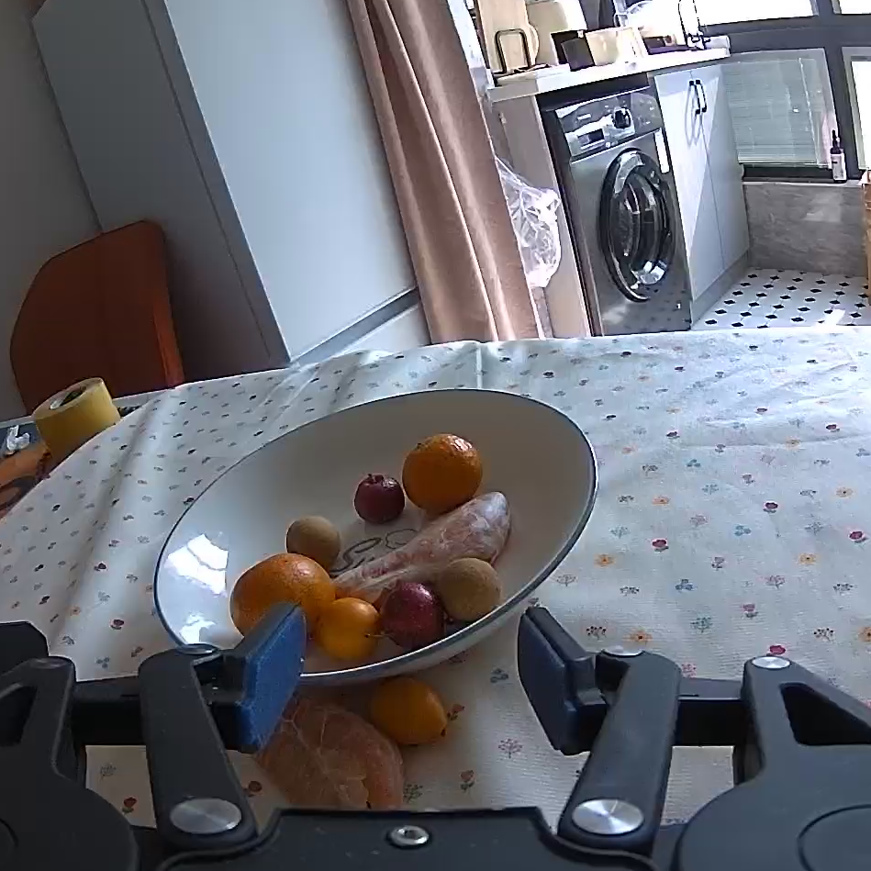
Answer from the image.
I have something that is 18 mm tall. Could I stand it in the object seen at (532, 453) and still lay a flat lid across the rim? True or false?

true

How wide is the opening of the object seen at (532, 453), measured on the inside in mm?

194

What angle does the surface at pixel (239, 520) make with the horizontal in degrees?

42

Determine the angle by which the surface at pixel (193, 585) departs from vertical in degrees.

47

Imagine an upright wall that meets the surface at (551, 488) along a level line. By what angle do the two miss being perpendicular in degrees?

36

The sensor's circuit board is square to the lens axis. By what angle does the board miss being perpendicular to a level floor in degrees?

28

